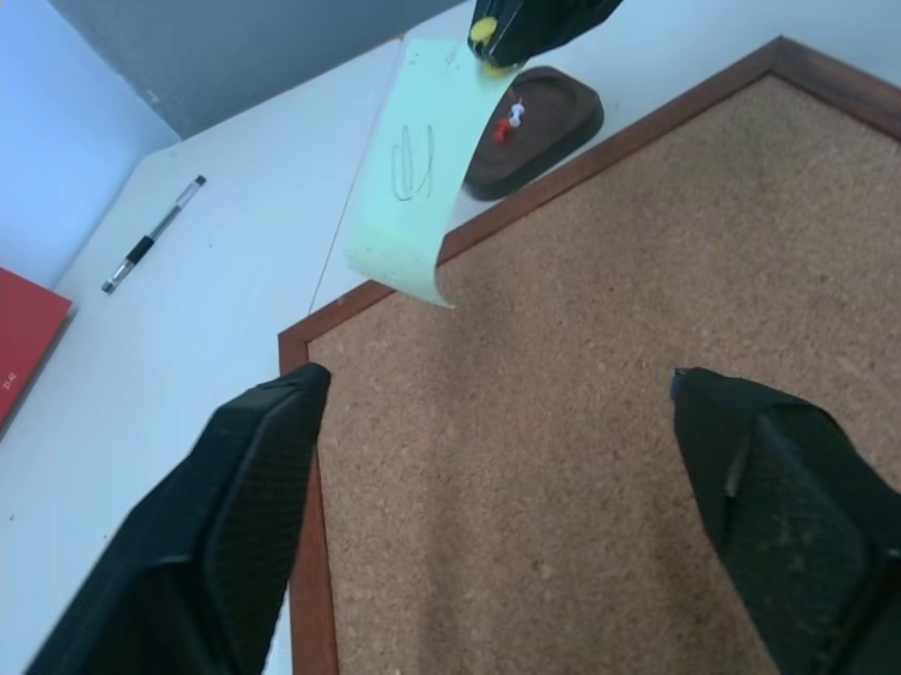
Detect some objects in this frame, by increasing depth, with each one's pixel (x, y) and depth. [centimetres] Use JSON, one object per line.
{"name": "cork board", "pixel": [506, 488], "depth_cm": 19.1}
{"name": "dark brown tray", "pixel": [563, 114], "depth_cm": 30.5}
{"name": "red book", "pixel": [31, 315], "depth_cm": 46.3}
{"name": "pen", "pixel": [142, 246], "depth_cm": 50.1}

